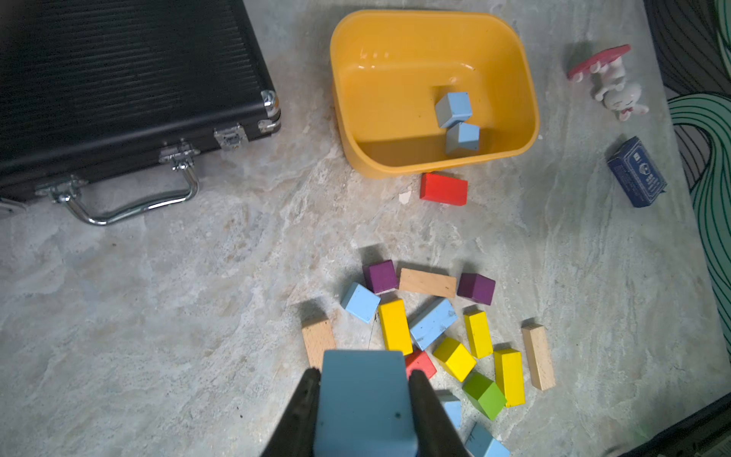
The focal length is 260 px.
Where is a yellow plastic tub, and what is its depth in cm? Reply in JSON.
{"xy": [404, 58], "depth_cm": 33.3}
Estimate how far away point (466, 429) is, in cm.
32.3
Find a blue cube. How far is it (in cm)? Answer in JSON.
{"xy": [453, 108], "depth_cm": 32.0}
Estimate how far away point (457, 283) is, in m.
0.337
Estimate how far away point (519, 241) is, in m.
0.366
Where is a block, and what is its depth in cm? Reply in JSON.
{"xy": [364, 424], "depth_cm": 7.3}
